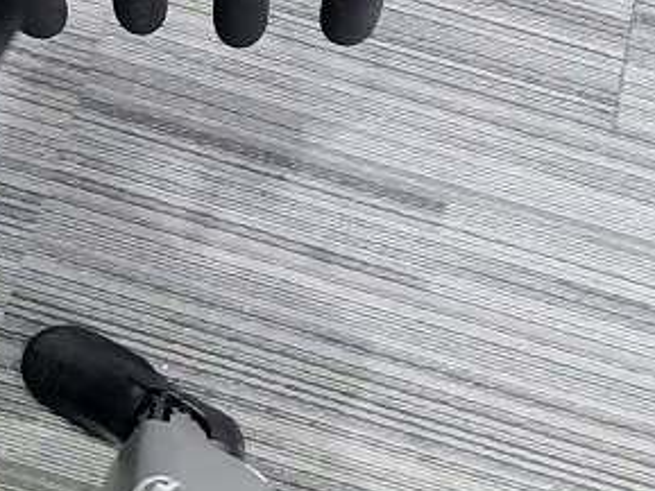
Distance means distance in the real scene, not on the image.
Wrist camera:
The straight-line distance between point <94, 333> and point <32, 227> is 98 mm.
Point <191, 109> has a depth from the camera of 573 mm.
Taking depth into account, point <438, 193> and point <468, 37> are 142 mm apart.
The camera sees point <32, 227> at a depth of 531 mm.
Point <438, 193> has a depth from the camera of 612 mm.
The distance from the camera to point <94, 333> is 525 mm.
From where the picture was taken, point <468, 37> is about 639 mm away.
